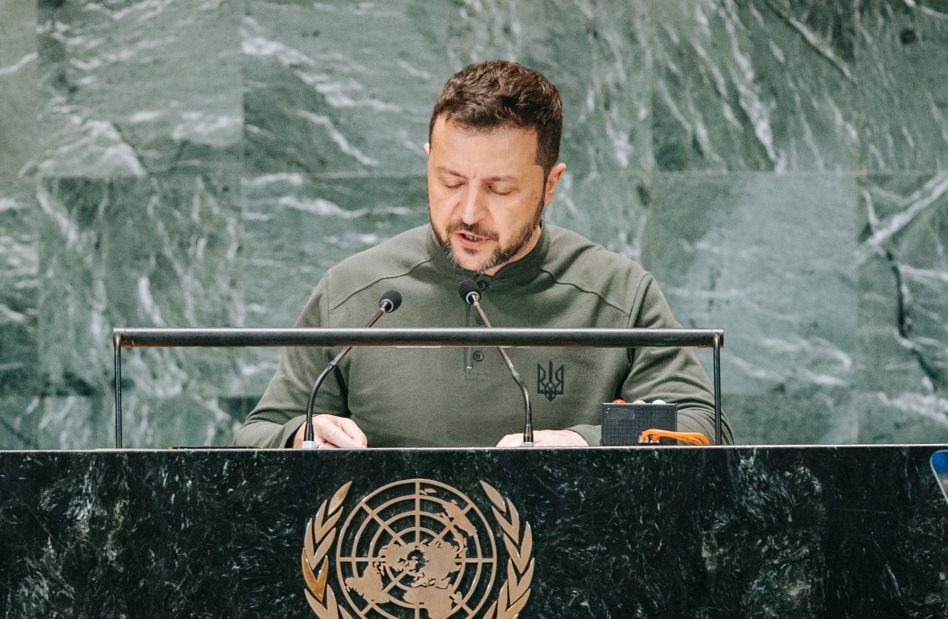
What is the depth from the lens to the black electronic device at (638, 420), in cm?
553.0
